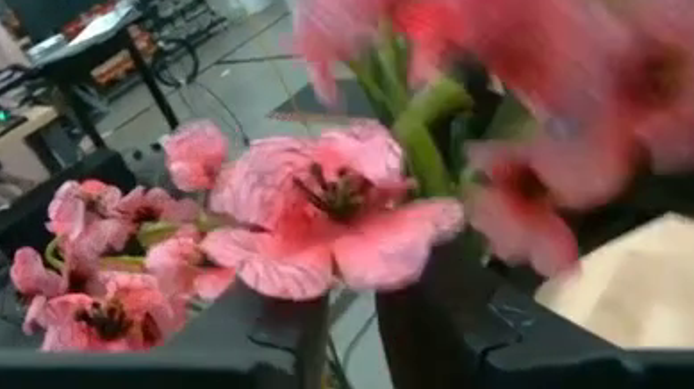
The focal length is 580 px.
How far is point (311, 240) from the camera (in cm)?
9.0
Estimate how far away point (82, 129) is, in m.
3.193
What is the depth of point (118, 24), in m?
2.948
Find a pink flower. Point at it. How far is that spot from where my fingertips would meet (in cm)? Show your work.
Where the fingertips would meet: pixel (351, 231), depth ≈ 11.0 cm
Pink flower: pixel (195, 145), depth ≈ 20.9 cm
Forward = object depth − fingertip depth = 20.9 − 11.0 = 9.9 cm
Right of the fingertips ≈ -4.7 cm
Down from the fingertips ≈ -1.4 cm
Distance = √(forward² + right² + down²) = √(9.9² + (-4.7)² + (-1.4)²) = 11.0 cm
